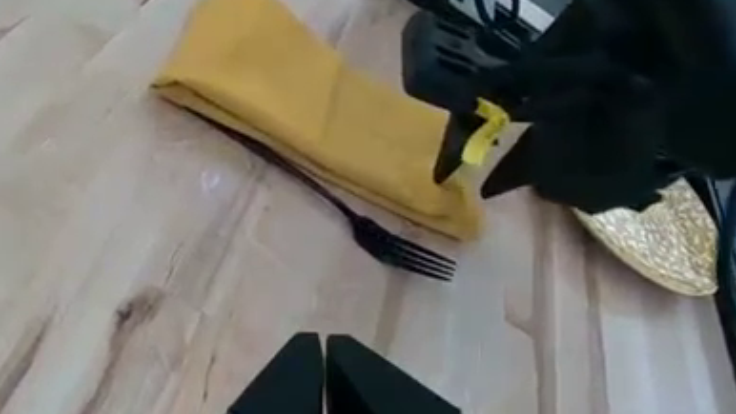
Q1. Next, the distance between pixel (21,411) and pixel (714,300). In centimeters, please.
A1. Looks like 57.4cm.

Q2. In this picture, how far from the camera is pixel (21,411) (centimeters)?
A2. 22.0cm.

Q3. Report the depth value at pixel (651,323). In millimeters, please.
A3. Somewhere near 514mm.

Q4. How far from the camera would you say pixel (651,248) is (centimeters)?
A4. The camera is 57.1cm from pixel (651,248).

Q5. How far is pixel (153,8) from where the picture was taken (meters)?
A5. 0.409m, roughly.

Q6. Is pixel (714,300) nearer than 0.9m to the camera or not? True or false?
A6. true

